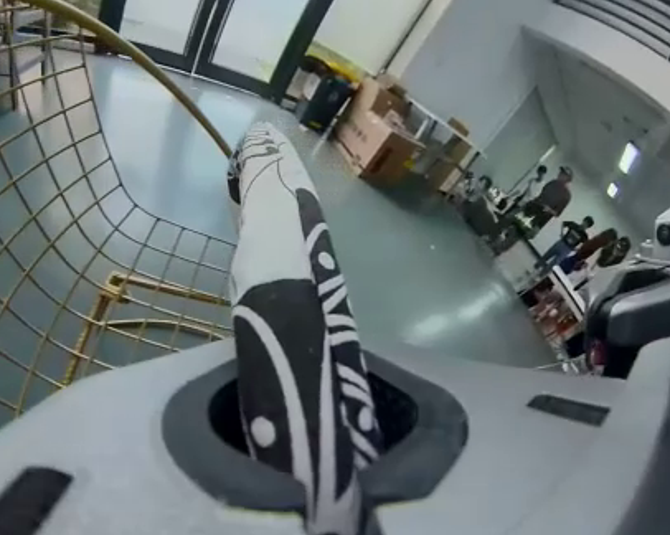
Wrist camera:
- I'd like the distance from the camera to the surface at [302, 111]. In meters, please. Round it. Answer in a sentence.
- The z-distance from the camera to the surface at [302, 111] is 1.9 metres.
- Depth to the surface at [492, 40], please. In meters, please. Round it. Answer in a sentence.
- Looking through the camera, the surface at [492, 40] is about 1.7 metres away.
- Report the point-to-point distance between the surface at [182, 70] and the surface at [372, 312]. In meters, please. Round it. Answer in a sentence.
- The distance of the surface at [182, 70] from the surface at [372, 312] is about 2.3 metres.
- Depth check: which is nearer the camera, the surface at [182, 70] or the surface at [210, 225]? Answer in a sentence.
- In the depth comparison of the surface at [182, 70] and the surface at [210, 225], the closer one is the surface at [210, 225].
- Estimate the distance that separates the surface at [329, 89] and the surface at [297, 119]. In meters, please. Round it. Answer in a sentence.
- The distance of the surface at [329, 89] from the surface at [297, 119] is about 0.4 metres.
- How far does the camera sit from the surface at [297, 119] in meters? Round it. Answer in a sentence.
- The surface at [297, 119] lies at roughly 2.0 metres from the camera.
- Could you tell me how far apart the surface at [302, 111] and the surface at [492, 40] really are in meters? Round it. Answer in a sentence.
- The distance of the surface at [302, 111] from the surface at [492, 40] is about 2.3 metres.
